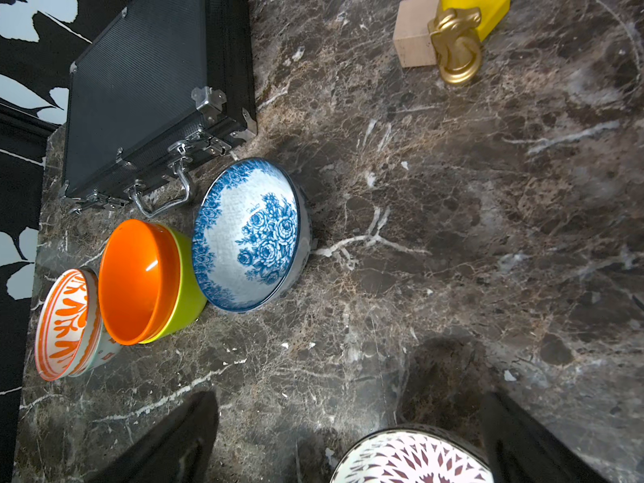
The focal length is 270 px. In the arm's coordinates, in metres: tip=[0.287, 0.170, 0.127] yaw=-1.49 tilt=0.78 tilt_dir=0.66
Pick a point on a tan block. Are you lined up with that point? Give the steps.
Tan block: pixel (414, 47)
Where the gripper would land if lowered straight down: (422, 349)
Gap right in the picture ≈ 0.008 m (measured in the arm's xy plane; from this camera angle, the point appears left of the landing spot)
Gap up in the picture ≈ 0.211 m
Picture right, in the arm's axes = (cos(yaw), sin(yaw)) = (cos(-1.49), sin(-1.49)) = (0.081, -0.997)
Picture up, in the arm's axes = (-sin(yaw), cos(yaw)) = (0.997, 0.081)
Move = gap right × picture right + gap up × picture up = 0.008 × (0.081, -0.997) + 0.211 × (0.997, 0.081) = (0.211, 0.009) m
Goal = tip + move = (0.287, 0.170) + (0.211, 0.009) = (0.498, 0.179) m
Distance to move = √(0.211² + 0.009²) = 0.211 m
Lined up (within 0.02 m)? 0.211 ≥ 0.02, so no
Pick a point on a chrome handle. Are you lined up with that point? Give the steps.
Chrome handle: pixel (178, 166)
Where the gripper would land if lowered straight down: (422, 349)
Gap right in the picture ≈ -0.266 m
Gap up in the picture ≈ 0.172 m
Picture right, in the arm's axes = (cos(yaw), sin(yaw)) = (cos(-1.49), sin(-1.49)) = (0.081, -0.997)
Picture up, in the arm's axes = (-sin(yaw), cos(yaw)) = (0.997, 0.081)
Move = gap right × picture right + gap up × picture up = -0.266 × (0.081, -0.997) + 0.172 × (0.997, 0.081) = (0.150, 0.279) m
Goal = tip + move = (0.287, 0.170) + (0.150, 0.279) = (0.437, 0.449) m
Distance to move = √(0.150² + 0.279²) = 0.317 m
Lined up (within 0.02 m)? 0.317 ≥ 0.02, so no
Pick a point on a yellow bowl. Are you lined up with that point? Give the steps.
Yellow bowl: pixel (191, 300)
Where the gripper would land if lowered straight down: (422, 349)
Gap right in the picture ≈ -0.209 m
Gap up in the picture ≈ 0.029 m
Picture right, in the arm's axes = (cos(yaw), sin(yaw)) = (cos(-1.49), sin(-1.49)) = (0.081, -0.997)
Picture up, in the arm's axes = (-sin(yaw), cos(yaw)) = (0.997, 0.081)
Move = gap right × picture right + gap up × picture up = -0.209 × (0.081, -0.997) + 0.029 × (0.997, 0.081) = (0.012, 0.211) m
Goal = tip + move = (0.287, 0.170) + (0.012, 0.211) = (0.299, 0.381) m
Distance to move = √(0.012² + 0.211²) = 0.211 m
Lined up (within 0.02 m)? 0.211 ≥ 0.02, so no
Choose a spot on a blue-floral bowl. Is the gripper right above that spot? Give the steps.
Blue-floral bowl: pixel (253, 223)
Where the gripper would land if lowered straight down: (422, 349)
Gap right in the picture ≈ -0.154 m
Gap up in the picture ≈ 0.099 m
Picture right, in the arm's axes = (cos(yaw), sin(yaw)) = (cos(-1.49), sin(-1.49)) = (0.081, -0.997)
Picture up, in the arm's axes = (-sin(yaw), cos(yaw)) = (0.997, 0.081)
Move = gap right × picture right + gap up × picture up = -0.154 × (0.081, -0.997) + 0.099 × (0.997, 0.081) = (0.086, 0.162) m
Goal = tip + move = (0.287, 0.170) + (0.086, 0.162) = (0.373, 0.332) m
Distance to move = √(0.086² + 0.162²) = 0.183 m
Lined up (within 0.02 m)? 0.183 ≥ 0.02, so no
